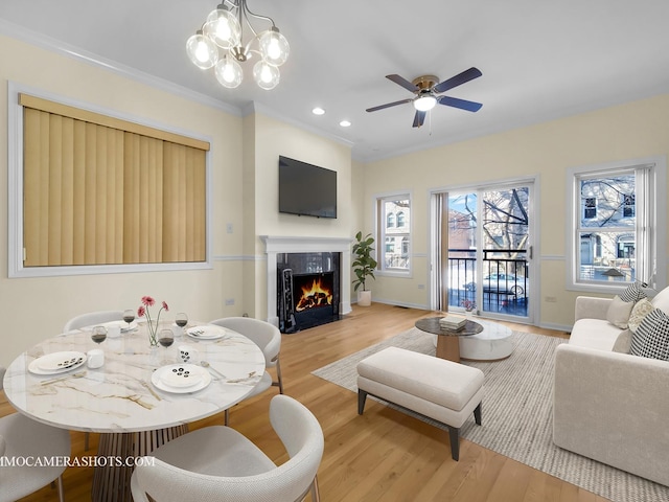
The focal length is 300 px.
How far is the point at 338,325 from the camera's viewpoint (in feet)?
15.1

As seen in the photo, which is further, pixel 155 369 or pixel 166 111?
pixel 166 111

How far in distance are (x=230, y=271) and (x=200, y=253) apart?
47cm

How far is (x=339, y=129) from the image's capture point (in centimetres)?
483

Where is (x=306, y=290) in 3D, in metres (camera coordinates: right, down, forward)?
(-0.43, 0.61, 4.68)

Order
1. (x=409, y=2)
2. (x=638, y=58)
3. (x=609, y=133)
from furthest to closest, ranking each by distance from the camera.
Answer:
(x=609, y=133), (x=638, y=58), (x=409, y=2)

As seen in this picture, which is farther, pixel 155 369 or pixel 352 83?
pixel 352 83

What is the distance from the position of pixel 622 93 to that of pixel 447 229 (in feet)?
9.24

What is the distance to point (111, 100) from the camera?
3094 millimetres

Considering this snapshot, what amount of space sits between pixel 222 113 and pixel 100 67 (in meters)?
1.30

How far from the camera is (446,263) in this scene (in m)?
5.57

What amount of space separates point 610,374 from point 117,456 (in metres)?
2.43

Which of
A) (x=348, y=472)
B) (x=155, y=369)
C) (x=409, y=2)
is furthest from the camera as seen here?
(x=409, y=2)

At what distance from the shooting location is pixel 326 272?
4.96 m

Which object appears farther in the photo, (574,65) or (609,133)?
(609,133)

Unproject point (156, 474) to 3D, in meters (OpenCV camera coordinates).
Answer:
(-0.45, 0.56, 0.75)

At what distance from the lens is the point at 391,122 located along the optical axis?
4.57 m

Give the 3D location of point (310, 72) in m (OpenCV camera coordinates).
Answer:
(-0.25, -1.92, 3.24)

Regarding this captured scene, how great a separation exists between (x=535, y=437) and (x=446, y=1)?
3.15 m

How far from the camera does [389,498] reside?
1471mm

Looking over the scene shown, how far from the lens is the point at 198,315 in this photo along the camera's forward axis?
3.78 meters

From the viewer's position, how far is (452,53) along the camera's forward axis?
2.92 metres

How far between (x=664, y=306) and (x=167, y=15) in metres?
4.52
